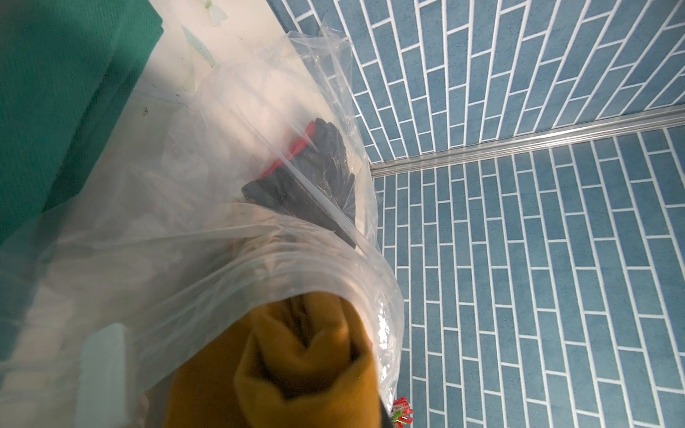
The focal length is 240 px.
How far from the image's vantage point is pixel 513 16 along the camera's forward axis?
0.401 metres

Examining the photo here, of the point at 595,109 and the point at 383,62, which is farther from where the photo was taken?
the point at 595,109

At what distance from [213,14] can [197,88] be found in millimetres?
102

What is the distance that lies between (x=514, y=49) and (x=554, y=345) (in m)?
0.593

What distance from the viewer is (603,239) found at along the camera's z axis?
1.817ft

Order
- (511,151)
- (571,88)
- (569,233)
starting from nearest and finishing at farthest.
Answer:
(571,88), (569,233), (511,151)

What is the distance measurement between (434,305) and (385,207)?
323 mm

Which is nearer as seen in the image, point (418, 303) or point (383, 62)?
point (383, 62)

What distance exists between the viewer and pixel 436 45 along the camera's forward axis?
0.451 meters

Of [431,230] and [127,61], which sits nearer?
[127,61]

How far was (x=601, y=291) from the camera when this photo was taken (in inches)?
20.98

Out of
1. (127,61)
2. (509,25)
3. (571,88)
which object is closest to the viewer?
(127,61)

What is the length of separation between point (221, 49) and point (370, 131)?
1.535 feet

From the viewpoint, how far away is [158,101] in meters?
0.227

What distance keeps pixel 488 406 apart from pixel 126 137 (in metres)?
0.799

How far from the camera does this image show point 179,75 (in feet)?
0.807

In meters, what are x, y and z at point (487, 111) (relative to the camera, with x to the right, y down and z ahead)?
(0.377, -0.274, 0.592)

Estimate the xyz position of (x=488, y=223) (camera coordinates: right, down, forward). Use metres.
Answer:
(0.427, -0.016, 0.667)

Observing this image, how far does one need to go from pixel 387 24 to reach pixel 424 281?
22.91 inches

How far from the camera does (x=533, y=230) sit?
0.617m

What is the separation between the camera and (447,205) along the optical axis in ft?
2.388

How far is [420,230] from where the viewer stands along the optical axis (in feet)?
2.441

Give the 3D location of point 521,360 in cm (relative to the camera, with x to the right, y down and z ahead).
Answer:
(43.8, 28.7, 56.1)
